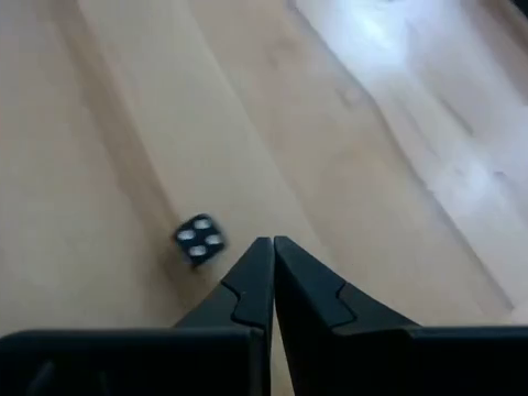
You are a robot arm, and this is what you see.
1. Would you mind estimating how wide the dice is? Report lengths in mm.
14
